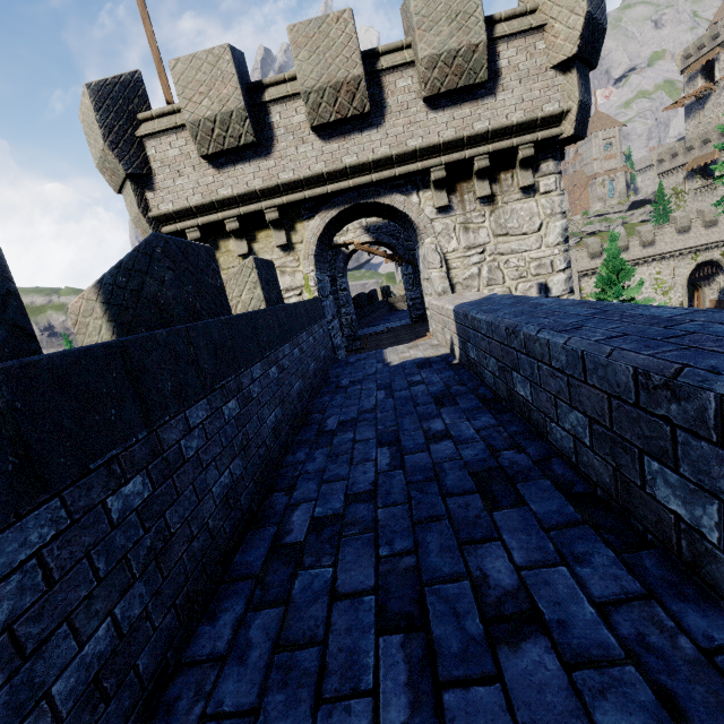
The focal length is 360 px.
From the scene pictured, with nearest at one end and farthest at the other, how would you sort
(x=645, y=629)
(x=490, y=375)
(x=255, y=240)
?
(x=645, y=629) < (x=490, y=375) < (x=255, y=240)

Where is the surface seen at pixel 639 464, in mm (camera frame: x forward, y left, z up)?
(1941, -1489, -549)

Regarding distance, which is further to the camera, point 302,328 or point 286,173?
point 286,173

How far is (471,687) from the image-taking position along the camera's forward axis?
150cm

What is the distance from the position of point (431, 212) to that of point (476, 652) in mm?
8800

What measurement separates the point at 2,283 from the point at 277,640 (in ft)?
8.24

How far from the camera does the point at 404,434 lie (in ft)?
13.2

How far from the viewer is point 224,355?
323cm

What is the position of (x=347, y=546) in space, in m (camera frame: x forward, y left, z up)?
(2.48, 0.10, -1.27)

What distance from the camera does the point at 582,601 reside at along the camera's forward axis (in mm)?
1739

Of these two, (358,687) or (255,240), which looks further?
(255,240)

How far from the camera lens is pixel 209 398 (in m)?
2.83

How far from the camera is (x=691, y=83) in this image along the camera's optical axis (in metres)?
62.1

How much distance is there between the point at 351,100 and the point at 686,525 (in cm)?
881

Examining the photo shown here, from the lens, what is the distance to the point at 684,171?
2393 inches

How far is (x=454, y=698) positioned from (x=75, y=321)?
15.1 feet

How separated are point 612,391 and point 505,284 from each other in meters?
7.67

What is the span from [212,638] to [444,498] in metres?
1.73

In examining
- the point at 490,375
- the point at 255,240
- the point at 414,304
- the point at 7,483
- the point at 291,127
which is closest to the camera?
the point at 7,483

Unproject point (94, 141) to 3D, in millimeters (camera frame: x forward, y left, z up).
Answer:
(8219, 6074, 4995)

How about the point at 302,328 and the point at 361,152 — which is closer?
the point at 302,328

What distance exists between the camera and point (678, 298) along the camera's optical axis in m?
44.4

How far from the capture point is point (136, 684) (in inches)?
65.6
